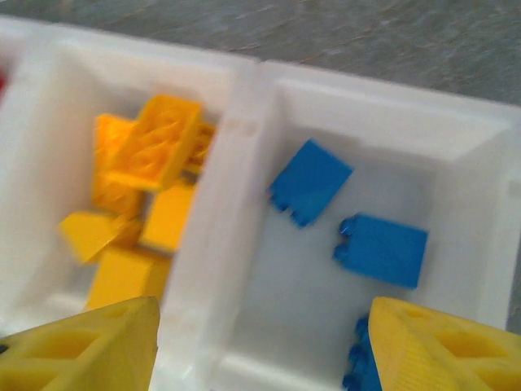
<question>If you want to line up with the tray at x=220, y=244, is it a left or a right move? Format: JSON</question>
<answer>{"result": "left"}</answer>
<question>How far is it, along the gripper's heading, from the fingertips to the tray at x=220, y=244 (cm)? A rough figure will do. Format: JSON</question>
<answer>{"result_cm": 4}</answer>
